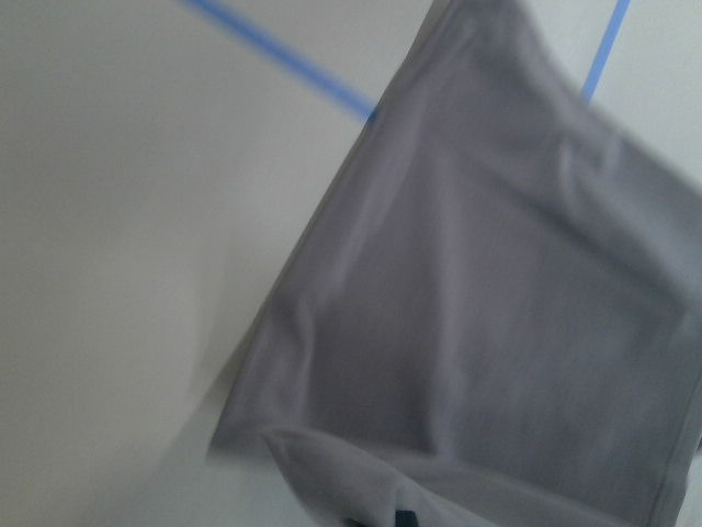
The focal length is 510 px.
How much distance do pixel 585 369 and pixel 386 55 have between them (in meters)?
0.258

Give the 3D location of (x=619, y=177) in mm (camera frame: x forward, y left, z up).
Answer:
(383, -201, 67)

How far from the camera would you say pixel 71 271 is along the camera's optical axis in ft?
0.901

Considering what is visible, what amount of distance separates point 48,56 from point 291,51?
0.439 ft

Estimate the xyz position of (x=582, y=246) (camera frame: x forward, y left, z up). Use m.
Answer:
(0.371, -0.168, 0.015)

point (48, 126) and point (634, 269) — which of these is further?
point (634, 269)

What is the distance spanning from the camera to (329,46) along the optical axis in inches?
12.63

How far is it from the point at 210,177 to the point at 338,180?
7.7 cm

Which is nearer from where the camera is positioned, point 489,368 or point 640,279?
point 489,368

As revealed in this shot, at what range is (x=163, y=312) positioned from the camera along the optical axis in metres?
0.288

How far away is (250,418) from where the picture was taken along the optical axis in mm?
294

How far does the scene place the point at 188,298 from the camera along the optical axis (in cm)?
29.1

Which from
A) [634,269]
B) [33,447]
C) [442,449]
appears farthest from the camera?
[634,269]

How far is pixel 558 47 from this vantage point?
37.4 cm

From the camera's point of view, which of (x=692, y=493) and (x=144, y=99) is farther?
(x=692, y=493)

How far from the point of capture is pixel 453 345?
334 mm

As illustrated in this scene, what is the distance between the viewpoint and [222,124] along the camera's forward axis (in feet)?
0.983

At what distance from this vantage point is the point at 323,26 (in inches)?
12.60

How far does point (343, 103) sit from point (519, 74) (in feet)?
0.442

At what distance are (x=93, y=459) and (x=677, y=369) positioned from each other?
1.338 feet

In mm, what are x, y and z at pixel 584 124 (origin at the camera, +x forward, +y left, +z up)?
(377, -172, 105)

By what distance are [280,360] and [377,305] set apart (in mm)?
70

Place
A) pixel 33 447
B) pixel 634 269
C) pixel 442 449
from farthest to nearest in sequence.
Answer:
pixel 634 269 > pixel 442 449 > pixel 33 447
